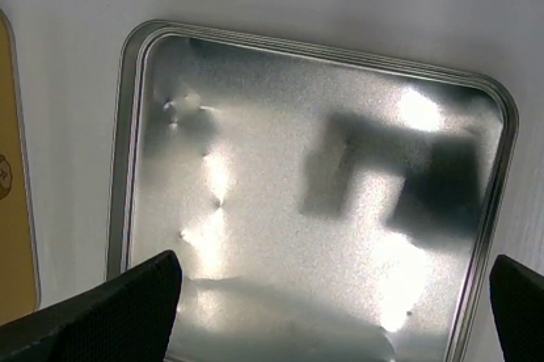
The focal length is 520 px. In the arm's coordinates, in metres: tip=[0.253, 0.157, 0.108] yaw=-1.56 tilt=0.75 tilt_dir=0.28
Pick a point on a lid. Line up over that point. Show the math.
Lid: pixel (316, 221)
Going straight down, the gripper lands at: (386, 212)
Offset right in the image ≈ -0.034 m
Offset up in the image ≈ -0.006 m
Image right, in the arm's axes = (cos(yaw), sin(yaw)) = (cos(-1.56), sin(-1.56)) = (0.011, -1.000)
Image up, in the arm's axes = (-sin(yaw), cos(yaw)) = (1.000, 0.011)
Move = offset right * image right + offset up * image up = -0.034 * (0.011, -1.000) + (-0.006) * (1.000, 0.011) = (-0.006, 0.034) m
Goal = tip + move = (0.253, 0.157) + (-0.006, 0.034) = (0.247, 0.191) m
Length of the move = sqrt((-0.006)^2 + 0.034^2) = 0.035 m
Lined up before the move (within 0.02 m)? 0.035 >= 0.02, so no
